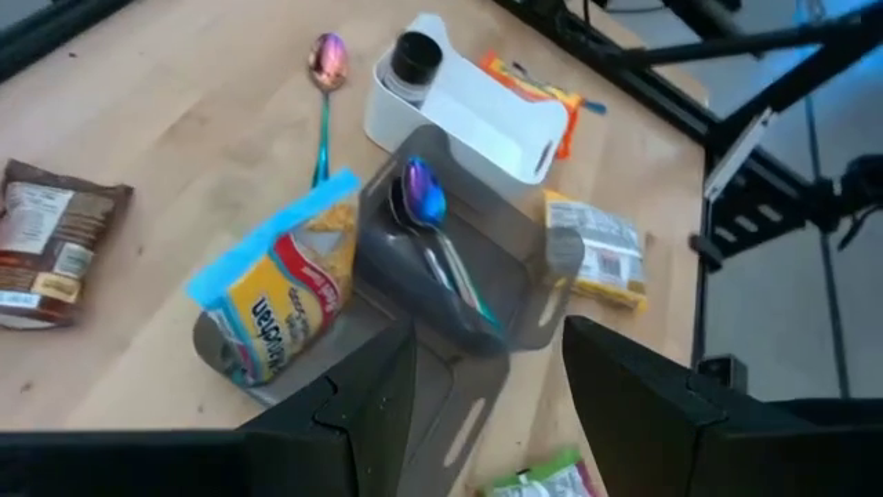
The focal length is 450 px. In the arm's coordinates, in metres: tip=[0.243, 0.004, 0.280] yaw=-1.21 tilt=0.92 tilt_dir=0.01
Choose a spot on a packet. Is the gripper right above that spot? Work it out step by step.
Packet: pixel (273, 289)
Going straight down, the gripper lands at: (305, 441)
Offset right in the image ≈ -0.045 m
Offset up in the image ≈ 0.073 m
Image right, in the arm's axes = (cos(yaw), sin(yaw)) = (cos(-1.21), sin(-1.21)) = (0.353, -0.936)
Image up, in the arm's axes = (-sin(yaw), cos(yaw)) = (0.936, 0.353)
Move = offset right × image right + offset up × image up = -0.045 × (0.353, -0.936) + 0.073 × (0.936, 0.353) = (0.052, 0.068) m
Target = tip + move = (0.243, 0.004) + (0.052, 0.068) = (0.295, 0.072) m
Distance to move = √(0.052² + 0.068²) = 0.086 m
Lined up (within 0.02 m)? 0.086 ≥ 0.02, so no
